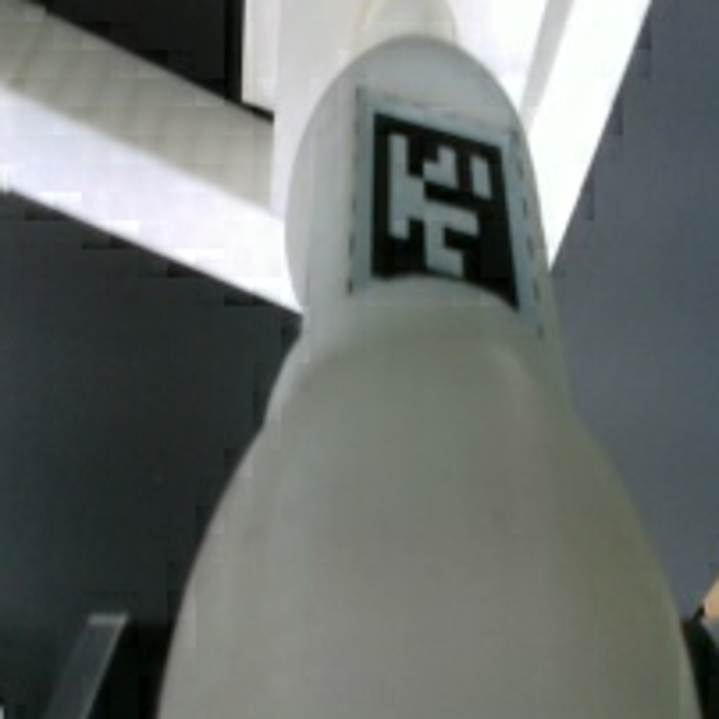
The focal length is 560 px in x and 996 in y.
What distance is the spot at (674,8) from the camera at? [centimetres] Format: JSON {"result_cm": 18.3}
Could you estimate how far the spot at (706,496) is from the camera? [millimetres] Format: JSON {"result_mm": 273}
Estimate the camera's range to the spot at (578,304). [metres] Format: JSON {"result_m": 0.229}
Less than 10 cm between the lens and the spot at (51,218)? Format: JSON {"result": false}
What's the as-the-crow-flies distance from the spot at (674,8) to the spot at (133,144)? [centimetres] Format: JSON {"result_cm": 17.5}
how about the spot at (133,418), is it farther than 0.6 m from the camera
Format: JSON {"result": false}
